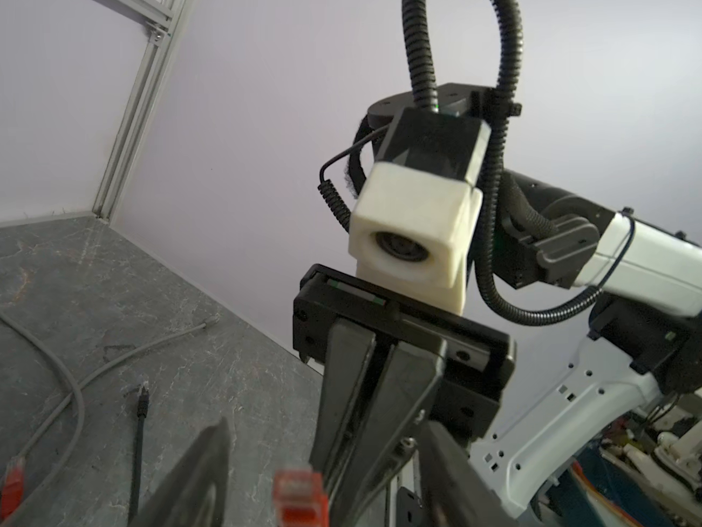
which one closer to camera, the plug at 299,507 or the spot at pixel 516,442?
the plug at 299,507
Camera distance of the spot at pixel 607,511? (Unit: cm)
77.7 cm
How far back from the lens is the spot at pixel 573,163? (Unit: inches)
25.6 in
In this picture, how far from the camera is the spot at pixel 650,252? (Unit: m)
0.337 m
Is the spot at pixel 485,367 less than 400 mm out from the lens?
yep
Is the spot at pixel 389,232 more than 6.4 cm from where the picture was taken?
yep
